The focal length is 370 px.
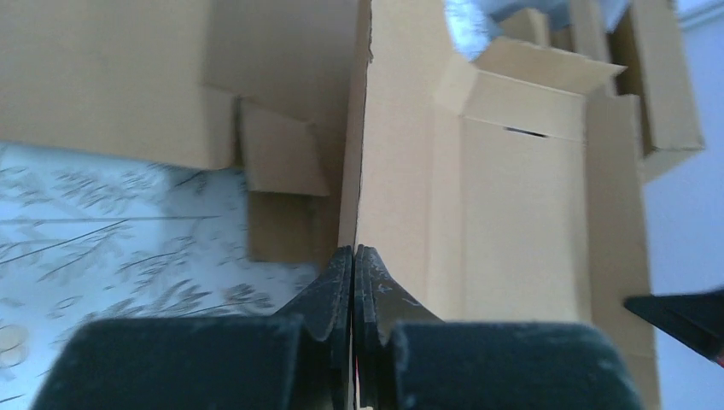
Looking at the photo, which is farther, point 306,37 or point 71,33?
point 306,37

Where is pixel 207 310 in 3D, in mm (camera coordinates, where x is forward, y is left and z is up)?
(205, 88, -57)

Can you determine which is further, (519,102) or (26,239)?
(519,102)

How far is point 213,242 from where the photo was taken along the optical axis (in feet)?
0.707

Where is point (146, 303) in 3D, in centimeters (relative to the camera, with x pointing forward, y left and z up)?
(18.5, 11.0, -4.8)

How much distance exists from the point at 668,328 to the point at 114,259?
49.7 centimetres

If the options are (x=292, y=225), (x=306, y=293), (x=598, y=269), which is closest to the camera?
(x=306, y=293)

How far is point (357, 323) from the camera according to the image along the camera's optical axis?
7.9cm

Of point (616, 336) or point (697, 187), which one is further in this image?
point (697, 187)

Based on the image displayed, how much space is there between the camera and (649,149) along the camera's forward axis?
538mm

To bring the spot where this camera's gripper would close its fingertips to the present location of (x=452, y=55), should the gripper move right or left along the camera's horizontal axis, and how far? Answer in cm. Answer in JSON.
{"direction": "right", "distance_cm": 9.6}

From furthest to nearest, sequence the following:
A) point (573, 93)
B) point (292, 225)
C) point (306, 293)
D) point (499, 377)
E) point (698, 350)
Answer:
1. point (573, 93)
2. point (698, 350)
3. point (292, 225)
4. point (306, 293)
5. point (499, 377)

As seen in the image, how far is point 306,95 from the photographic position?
269 mm

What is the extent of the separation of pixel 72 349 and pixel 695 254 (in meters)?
0.926

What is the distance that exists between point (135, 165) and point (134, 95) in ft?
0.118

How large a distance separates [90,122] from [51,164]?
0.086 ft

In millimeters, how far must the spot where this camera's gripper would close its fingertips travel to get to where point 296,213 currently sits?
118

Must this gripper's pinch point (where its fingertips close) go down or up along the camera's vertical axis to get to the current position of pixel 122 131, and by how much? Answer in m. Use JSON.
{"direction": "up", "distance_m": 0.056}

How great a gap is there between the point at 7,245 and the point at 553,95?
52.4cm

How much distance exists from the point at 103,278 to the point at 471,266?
322 mm

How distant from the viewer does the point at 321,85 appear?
0.282 m

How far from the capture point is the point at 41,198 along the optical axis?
0.535 feet

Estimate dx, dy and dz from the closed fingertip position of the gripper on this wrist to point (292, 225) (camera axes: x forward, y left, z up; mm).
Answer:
(104, 47, 8)

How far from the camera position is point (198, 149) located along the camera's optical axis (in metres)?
0.203

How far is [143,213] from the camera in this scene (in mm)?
191

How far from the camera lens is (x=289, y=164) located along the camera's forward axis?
237 mm

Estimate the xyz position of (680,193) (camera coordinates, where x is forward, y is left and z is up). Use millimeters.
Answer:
(707, -616, 30)
